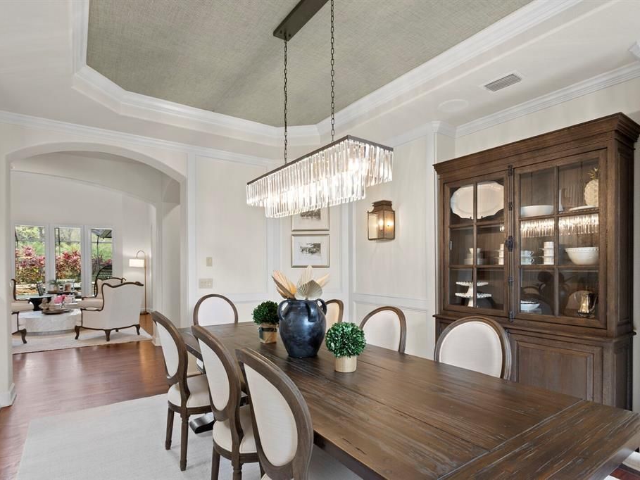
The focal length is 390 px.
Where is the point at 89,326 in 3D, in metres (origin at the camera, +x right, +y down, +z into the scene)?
(-3.79, 1.42, 6.42)

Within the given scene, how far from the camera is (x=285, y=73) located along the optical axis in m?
2.73

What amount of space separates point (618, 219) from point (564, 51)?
1.07 metres

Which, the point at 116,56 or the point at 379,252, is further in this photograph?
the point at 379,252

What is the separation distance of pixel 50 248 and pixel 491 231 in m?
10.2

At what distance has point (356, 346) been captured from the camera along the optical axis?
189cm

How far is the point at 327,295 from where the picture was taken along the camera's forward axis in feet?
15.1

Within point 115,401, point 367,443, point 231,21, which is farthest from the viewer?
point 115,401

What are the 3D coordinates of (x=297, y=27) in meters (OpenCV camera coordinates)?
(-0.14, -1.29, 2.36)

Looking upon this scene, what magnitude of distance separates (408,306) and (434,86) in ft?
6.55

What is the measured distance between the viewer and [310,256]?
4.75 metres

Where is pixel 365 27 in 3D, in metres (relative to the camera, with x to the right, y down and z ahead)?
(0.28, -1.31, 2.39)

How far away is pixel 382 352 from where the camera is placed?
2.31m

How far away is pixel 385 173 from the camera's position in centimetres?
247

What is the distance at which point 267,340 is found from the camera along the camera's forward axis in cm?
261

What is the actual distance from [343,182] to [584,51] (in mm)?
1653

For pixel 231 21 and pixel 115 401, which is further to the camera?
pixel 115 401

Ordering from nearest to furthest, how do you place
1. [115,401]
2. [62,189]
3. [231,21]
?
[231,21] < [115,401] < [62,189]

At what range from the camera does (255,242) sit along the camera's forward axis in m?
4.71

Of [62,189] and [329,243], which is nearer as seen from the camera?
[329,243]

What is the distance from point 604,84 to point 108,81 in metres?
3.67

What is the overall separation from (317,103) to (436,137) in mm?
1149

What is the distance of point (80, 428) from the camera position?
9.64 feet
